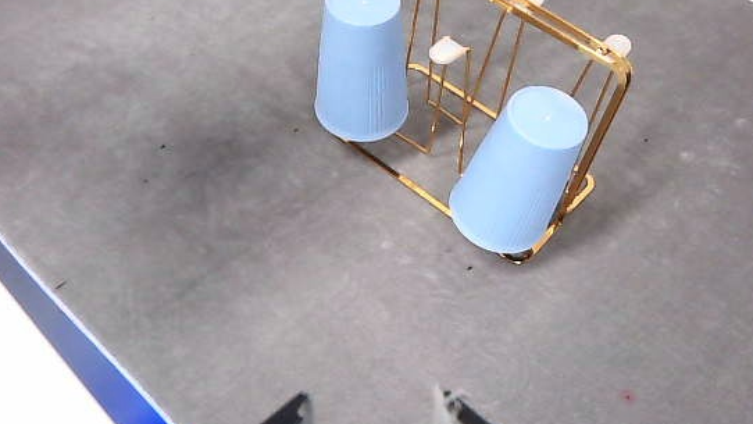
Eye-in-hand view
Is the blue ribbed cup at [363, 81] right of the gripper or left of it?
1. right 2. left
2. left
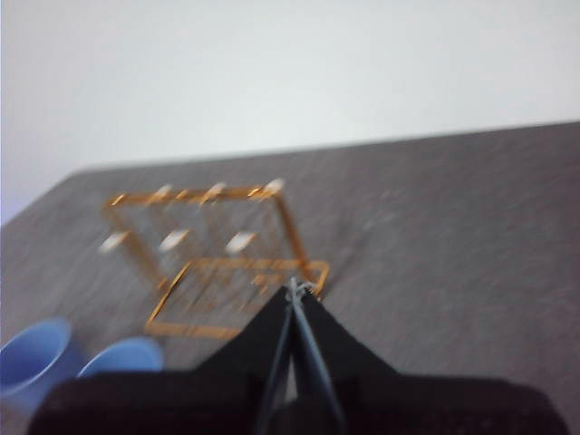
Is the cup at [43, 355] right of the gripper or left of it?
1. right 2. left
2. left
